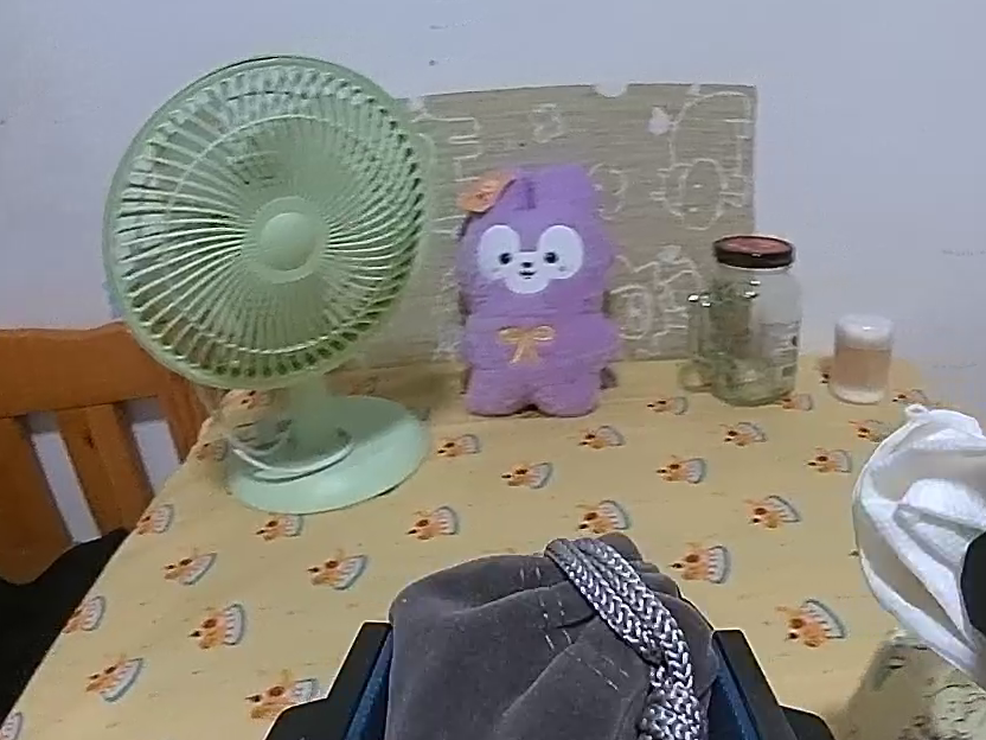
If the dark grey drawstring pouch were put where the purple plush is and the purple plush where the dark grey drawstring pouch is, would the purple plush be moving toward the camera? Answer in JSON.
=> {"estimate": "yes"}
To slide the purple plush toward the green fan, which way do I push it, left or right, from the camera's view? Answer in JSON.
=> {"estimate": "left"}
Imagine showing someone this image flipped left-to-right; which object would they see farther right, the purple plush or the green fan? Answer in JSON.
=> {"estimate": "the green fan"}
With y measured upward from the image's bottom edge, is the y of the dark grey drawstring pouch less than the y of the green fan? Answer in JSON.
=> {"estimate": "yes"}
Trimming the picture strip by strip from its bottom, does the purple plush survive longer than the dark grey drawstring pouch? Answer in JSON.
=> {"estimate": "yes"}
If the arm drove the camera straight at either of the green fan or the dark grey drawstring pouch at the same speed, which would leave more time to stop before impact? Answer in JSON.
=> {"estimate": "the green fan"}
